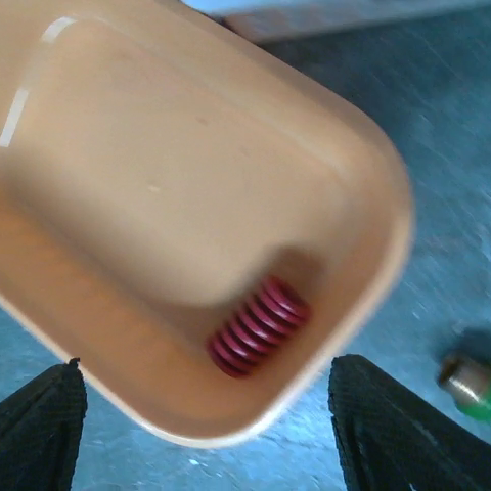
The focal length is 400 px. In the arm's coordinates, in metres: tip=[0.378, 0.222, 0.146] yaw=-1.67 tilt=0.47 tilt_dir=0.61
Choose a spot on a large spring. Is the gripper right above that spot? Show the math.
Large spring: at (273, 311)
Spot straight below the gripper: (273, 279)
Error right in the image ≈ 0.001 m
Error up in the image ≈ -0.015 m
Image right, in the arm's axes = (cos(yaw), sin(yaw)) = (cos(-1.67), sin(-1.67)) = (-0.099, -0.995)
Image up, in the arm's axes = (-sin(yaw), cos(yaw)) = (0.995, -0.099)
Move = error right * image right + error up * image up = 0.001 * (-0.099, -0.995) + (-0.015) * (0.995, -0.099) = (-0.015, 0.000) m
Target = tip + move = (0.378, 0.222) + (-0.015, 0.000) = (0.363, 0.222) m
Length of the move = sqrt((-0.015)^2 + 0.000^2) = 0.015 m
Lined up (within 0.02 m)? 0.015 < 0.02, so yes
